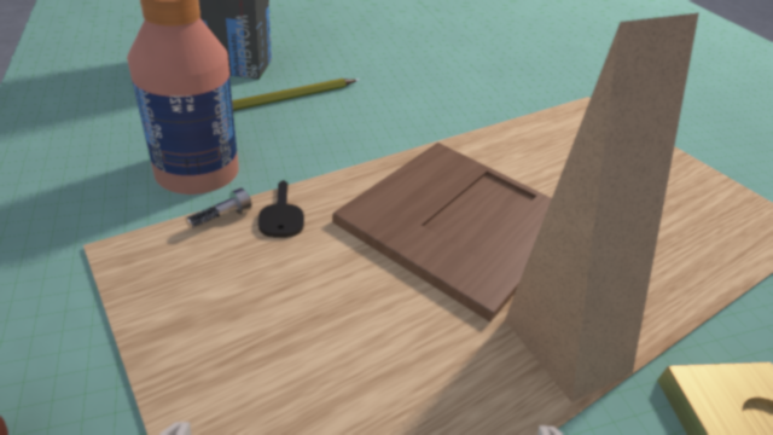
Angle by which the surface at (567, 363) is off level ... 90 degrees
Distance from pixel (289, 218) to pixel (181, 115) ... 3.4 inches
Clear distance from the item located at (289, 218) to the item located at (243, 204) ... 0.2 inches
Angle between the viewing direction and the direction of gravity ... 50 degrees
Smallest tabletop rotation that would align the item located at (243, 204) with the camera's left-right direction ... 43 degrees
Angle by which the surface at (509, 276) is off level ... 0 degrees
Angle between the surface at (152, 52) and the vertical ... 32 degrees
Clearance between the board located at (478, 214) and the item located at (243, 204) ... 2.0 inches
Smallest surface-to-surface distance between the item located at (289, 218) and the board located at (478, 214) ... 0.7 inches
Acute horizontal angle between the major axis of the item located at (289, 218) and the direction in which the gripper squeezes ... 84 degrees
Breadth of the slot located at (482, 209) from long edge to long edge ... 1.6 inches
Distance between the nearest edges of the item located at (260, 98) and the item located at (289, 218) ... 4.1 inches
